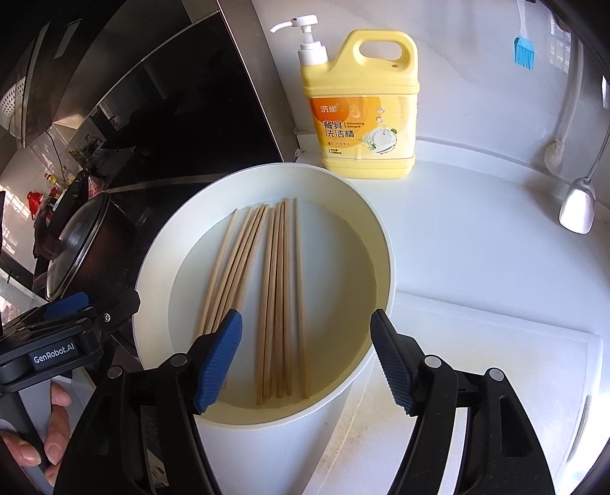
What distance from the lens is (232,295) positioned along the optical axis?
0.839 ft

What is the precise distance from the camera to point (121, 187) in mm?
589

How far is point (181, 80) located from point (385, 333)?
39.7 cm

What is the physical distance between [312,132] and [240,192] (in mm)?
177

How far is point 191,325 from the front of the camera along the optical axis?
25.1 centimetres

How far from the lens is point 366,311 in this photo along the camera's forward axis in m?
0.22

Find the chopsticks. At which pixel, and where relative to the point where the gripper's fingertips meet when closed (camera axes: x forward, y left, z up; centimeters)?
[280,301], offset (11.1, 2.8, -0.6)

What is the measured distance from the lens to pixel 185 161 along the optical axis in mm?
410

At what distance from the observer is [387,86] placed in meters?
0.19

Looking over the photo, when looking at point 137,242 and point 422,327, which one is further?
point 137,242

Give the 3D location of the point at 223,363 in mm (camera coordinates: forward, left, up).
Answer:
(83, 33, -41)

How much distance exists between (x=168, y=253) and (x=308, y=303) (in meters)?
0.20

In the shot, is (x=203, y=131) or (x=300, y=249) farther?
(x=203, y=131)

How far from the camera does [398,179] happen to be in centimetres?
31.9

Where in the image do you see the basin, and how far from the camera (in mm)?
[267,170], 275 mm

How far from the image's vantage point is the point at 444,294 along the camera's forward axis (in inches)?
8.77

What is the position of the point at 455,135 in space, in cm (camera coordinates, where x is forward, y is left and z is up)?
(27.7, -23.4, 19.7)

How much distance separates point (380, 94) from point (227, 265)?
271 millimetres

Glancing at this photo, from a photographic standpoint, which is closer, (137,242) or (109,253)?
(109,253)
